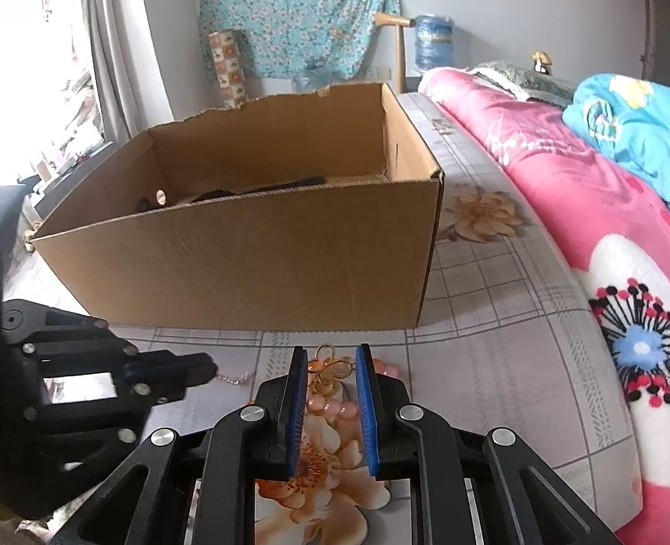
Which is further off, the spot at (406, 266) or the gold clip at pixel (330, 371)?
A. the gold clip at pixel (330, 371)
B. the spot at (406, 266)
A
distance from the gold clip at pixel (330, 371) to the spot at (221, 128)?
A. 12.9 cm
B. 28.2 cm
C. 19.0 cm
B
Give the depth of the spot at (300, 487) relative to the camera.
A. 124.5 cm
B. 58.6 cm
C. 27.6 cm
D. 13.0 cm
D
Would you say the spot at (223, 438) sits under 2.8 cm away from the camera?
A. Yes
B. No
B
